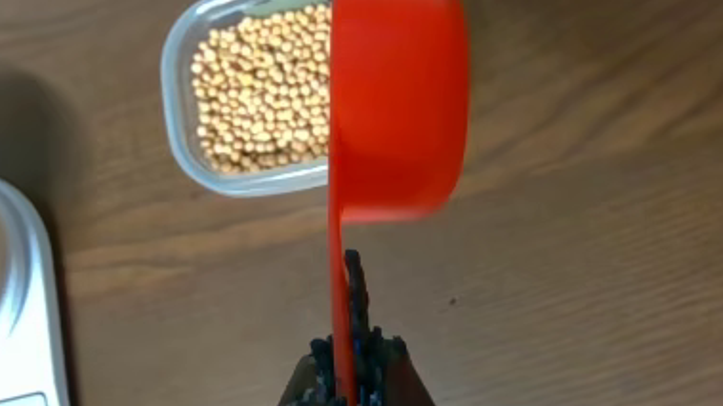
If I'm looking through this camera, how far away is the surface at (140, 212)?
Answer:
41.3 cm
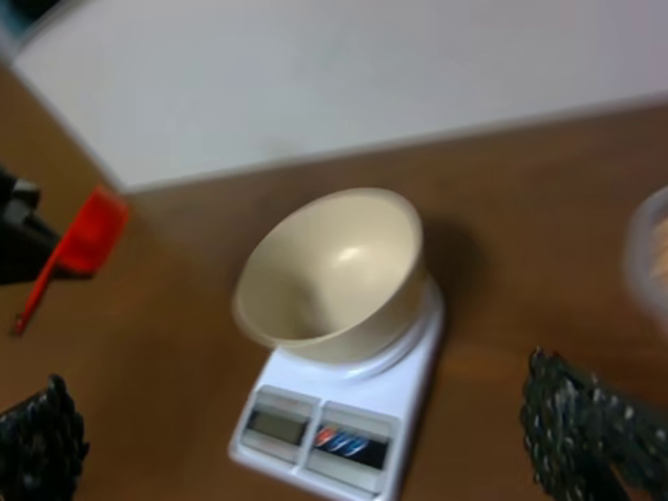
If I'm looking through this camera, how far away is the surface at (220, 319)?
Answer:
54.9 cm
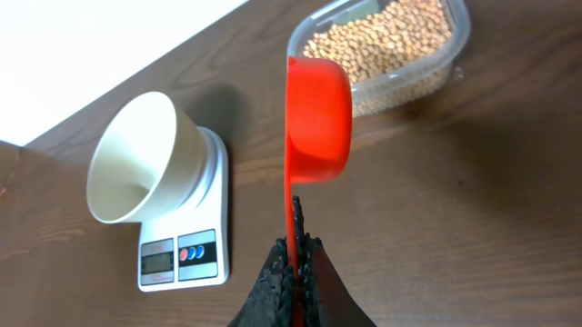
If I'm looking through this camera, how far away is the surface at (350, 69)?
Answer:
28.9 cm
